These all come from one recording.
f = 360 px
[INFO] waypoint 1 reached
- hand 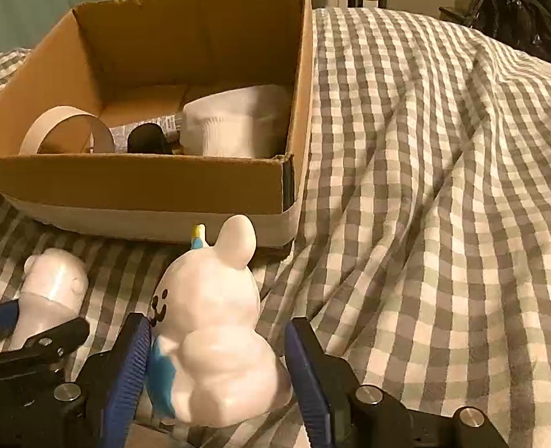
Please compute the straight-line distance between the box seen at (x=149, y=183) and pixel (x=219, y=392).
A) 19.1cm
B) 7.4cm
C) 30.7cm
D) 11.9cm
D)

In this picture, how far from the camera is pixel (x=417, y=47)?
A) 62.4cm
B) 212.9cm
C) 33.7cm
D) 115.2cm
C)

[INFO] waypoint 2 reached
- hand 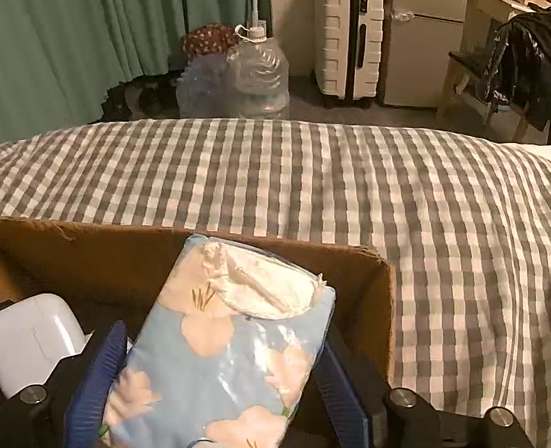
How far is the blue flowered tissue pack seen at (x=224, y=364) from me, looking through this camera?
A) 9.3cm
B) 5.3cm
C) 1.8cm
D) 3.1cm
A)

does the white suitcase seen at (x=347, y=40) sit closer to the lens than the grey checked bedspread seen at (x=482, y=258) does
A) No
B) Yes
A)

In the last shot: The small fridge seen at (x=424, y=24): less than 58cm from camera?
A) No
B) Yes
A)

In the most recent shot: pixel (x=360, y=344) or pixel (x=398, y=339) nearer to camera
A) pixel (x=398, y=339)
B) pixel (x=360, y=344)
B)

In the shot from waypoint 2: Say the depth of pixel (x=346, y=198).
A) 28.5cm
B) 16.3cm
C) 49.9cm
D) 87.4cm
A)

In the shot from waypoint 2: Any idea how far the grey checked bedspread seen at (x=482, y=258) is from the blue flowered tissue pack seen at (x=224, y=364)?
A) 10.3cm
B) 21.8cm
B)

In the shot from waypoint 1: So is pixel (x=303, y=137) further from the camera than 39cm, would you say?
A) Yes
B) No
B)

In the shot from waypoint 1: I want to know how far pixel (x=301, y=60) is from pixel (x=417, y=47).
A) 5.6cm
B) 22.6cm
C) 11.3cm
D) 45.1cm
B)

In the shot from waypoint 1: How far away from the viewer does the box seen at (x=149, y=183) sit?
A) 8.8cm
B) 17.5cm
B)

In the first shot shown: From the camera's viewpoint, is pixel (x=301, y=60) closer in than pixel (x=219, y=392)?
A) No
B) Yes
A)

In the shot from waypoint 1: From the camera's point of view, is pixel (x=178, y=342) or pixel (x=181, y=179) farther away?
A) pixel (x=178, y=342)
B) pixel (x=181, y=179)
B)

